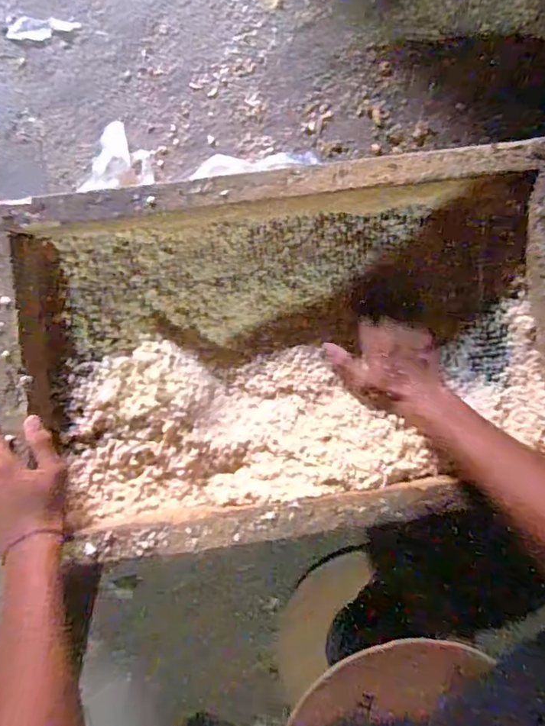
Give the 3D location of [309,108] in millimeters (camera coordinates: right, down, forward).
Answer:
(59, -408, 795)

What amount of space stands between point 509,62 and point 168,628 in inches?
40.28

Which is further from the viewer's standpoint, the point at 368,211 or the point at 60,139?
the point at 60,139

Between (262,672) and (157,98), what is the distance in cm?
91.2

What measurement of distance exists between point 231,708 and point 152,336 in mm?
596

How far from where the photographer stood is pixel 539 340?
0.584m

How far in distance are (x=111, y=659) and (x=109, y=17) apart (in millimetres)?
1009

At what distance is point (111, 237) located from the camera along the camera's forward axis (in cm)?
59.2

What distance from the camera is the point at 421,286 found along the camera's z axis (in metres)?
0.620

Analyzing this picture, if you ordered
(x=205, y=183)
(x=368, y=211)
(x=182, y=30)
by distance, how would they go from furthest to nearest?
(x=182, y=30) > (x=368, y=211) > (x=205, y=183)

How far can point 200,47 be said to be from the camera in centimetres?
79.2

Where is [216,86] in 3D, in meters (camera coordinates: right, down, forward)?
(-0.090, -0.444, 0.795)

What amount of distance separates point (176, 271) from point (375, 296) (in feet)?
0.793

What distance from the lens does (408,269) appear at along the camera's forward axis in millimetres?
617

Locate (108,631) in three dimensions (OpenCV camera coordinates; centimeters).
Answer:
(-25.6, 41.3, 85.0)

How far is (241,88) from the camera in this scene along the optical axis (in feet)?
2.606

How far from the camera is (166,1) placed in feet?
2.578

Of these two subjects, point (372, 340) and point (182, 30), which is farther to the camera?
point (182, 30)

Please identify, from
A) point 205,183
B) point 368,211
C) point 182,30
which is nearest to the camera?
point 205,183

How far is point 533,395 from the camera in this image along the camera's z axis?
59.2 cm

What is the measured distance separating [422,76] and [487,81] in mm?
97

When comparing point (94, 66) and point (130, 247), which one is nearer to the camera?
point (130, 247)

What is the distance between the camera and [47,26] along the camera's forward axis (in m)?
0.795
